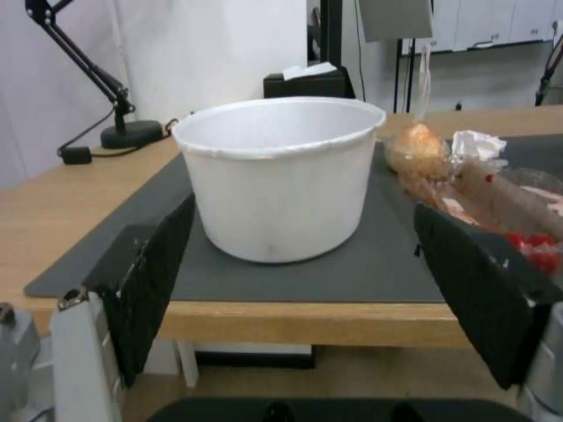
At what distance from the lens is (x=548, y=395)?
0.224 feet

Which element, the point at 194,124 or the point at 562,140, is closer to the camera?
the point at 194,124

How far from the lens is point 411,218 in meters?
0.335

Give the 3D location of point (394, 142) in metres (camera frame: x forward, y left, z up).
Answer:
(0.417, -0.167, 0.077)

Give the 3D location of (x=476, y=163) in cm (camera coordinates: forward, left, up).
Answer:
(36.5, -25.3, 4.7)

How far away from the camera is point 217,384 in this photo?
1110mm

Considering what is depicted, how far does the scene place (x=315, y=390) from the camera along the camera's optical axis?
3.501 feet

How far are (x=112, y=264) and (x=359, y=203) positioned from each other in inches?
9.76

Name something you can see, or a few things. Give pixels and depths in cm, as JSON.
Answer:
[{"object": "crumpled tissue", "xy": [476, 144], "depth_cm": 42.1}, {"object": "white bowl", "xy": [281, 176], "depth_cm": 23.0}, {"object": "black tissue box", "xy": [305, 82], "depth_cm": 66.3}, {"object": "bagged bun", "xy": [418, 149], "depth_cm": 40.3}]

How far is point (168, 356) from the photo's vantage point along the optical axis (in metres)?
1.114

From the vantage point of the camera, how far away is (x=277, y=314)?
0.237 meters

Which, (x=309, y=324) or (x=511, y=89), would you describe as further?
(x=511, y=89)

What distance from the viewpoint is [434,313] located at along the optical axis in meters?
0.225

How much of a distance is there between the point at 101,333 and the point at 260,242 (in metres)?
0.194

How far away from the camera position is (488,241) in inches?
3.55

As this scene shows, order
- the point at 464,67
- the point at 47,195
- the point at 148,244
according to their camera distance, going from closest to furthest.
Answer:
the point at 148,244 < the point at 47,195 < the point at 464,67

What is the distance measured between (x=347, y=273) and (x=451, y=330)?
89mm

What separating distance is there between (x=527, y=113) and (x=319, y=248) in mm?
763
